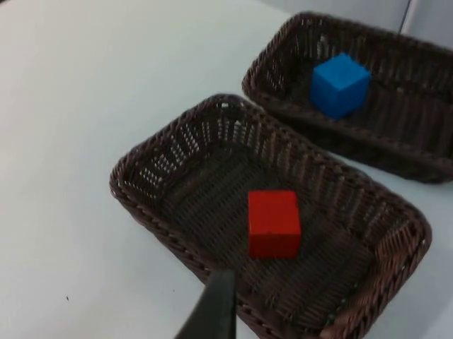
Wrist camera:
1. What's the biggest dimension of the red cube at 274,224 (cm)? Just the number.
6.9
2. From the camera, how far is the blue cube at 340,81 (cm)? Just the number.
51.5
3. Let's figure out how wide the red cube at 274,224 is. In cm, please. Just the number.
4.8
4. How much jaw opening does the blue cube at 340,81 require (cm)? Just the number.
7.8
